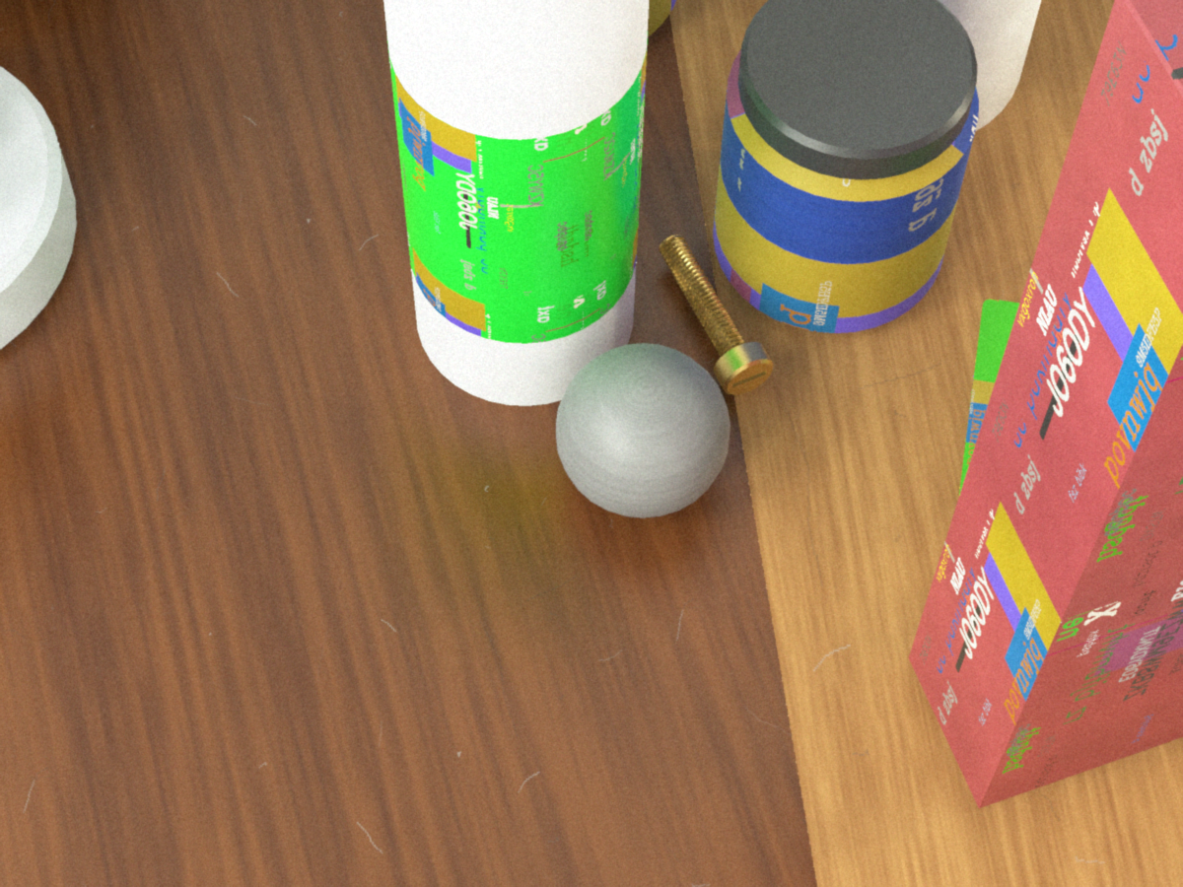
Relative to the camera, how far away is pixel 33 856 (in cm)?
71.2

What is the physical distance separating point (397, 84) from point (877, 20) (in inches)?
6.51

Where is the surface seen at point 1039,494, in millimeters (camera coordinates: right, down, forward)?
(114, 13, 590)

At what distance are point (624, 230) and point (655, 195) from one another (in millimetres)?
105

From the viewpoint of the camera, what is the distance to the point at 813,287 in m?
0.778

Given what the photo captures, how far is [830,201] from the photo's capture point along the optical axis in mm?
735

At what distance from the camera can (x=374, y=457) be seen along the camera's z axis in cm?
78.2

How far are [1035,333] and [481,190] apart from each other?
19.4 centimetres

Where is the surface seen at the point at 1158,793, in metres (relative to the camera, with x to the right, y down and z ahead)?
(0.177, 0.109, 0.725)

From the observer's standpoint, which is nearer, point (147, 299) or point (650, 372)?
point (650, 372)

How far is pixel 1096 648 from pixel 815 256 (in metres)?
0.187

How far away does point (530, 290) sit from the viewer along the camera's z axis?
0.731m

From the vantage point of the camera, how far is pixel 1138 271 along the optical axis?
494mm

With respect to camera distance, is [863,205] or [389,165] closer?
[863,205]

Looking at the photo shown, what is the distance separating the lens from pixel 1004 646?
65.2 centimetres

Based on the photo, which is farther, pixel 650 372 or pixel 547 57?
pixel 650 372

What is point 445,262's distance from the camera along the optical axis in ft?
2.400
